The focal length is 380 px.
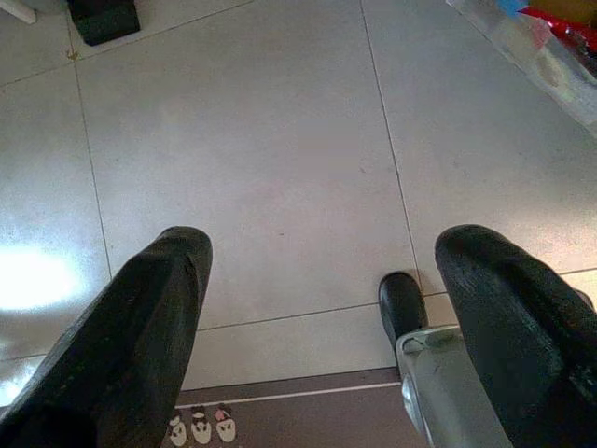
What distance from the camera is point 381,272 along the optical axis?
1.997ft

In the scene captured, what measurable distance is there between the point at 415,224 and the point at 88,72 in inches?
25.56

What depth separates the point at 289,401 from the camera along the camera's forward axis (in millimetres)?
655

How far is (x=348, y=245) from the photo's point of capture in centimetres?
62.0

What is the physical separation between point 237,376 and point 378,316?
26.9 cm

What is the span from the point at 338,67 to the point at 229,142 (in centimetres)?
21.7

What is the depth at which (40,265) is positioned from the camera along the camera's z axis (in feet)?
2.359

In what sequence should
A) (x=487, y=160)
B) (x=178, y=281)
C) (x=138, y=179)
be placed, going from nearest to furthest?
(x=178, y=281) → (x=487, y=160) → (x=138, y=179)

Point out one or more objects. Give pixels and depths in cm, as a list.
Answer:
- tiled floor (260, 159): 64.2 cm

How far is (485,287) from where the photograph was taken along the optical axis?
0.077 meters

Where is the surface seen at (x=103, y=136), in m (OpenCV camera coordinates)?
(-0.363, -0.157, 0.694)

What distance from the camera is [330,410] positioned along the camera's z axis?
2.108 ft

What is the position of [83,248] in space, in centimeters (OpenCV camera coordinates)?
(-40.2, 4.8, 69.9)

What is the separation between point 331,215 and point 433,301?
210 mm

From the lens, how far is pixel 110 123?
2.265ft

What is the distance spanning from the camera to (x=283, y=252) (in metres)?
0.645

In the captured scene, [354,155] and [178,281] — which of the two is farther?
[354,155]

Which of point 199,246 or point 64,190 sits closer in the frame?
point 199,246
